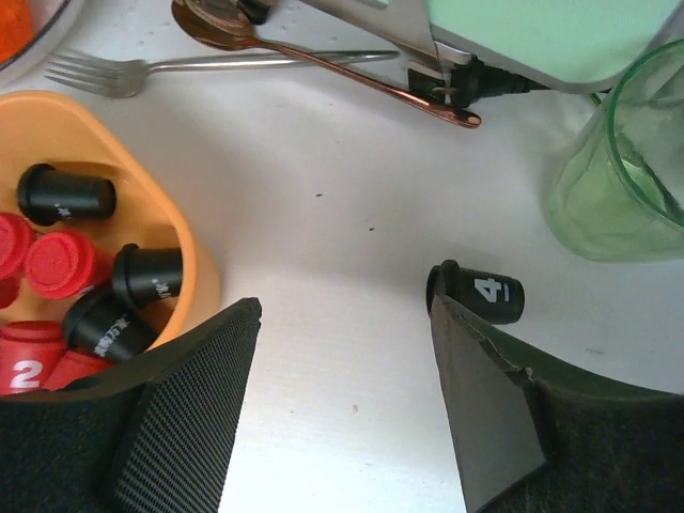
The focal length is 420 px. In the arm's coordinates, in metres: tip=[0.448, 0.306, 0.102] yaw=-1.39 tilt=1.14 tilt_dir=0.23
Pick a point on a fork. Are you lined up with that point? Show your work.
Fork: at (114, 79)
Where the gripper would land if lowered straight down: (351, 332)
Offset right in the picture ≈ -0.156 m
Offset up in the picture ≈ 0.165 m
Picture right, in the arm's axes = (cos(yaw), sin(yaw)) = (cos(-1.39), sin(-1.39)) = (0.180, -0.984)
Picture up, in the arm's axes = (-sin(yaw), cos(yaw)) = (0.984, 0.180)
Move = offset right * picture right + offset up * picture up = -0.156 * (0.180, -0.984) + 0.165 * (0.984, 0.180) = (0.134, 0.183) m
Goal = tip + move = (0.448, 0.306) + (0.134, 0.183) = (0.582, 0.489) m
Distance to move = sqrt(0.134^2 + 0.183^2) = 0.227 m
Lined up (within 0.02 m)? 0.227 >= 0.02, so no
